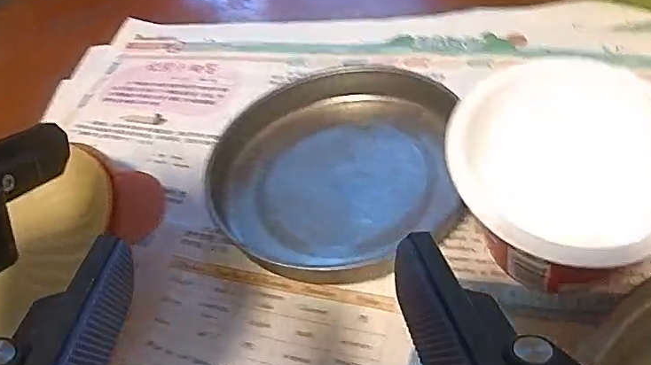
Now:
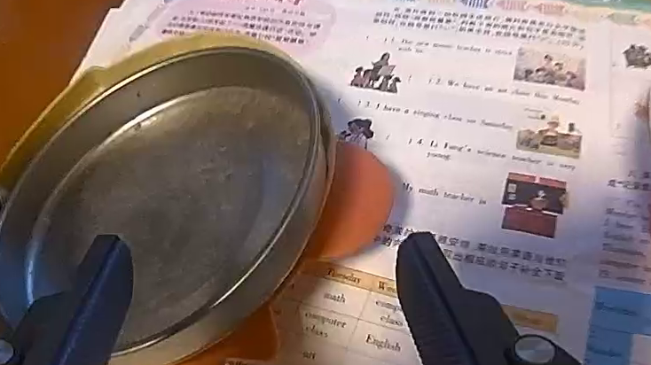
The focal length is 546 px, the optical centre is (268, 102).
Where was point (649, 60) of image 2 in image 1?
hidden
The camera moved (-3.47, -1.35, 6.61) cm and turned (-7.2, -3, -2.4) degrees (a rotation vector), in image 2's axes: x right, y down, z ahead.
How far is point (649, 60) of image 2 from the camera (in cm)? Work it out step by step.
Same point in image 1: hidden, so can't triangulate
Estimated depth ~ 21.2 cm
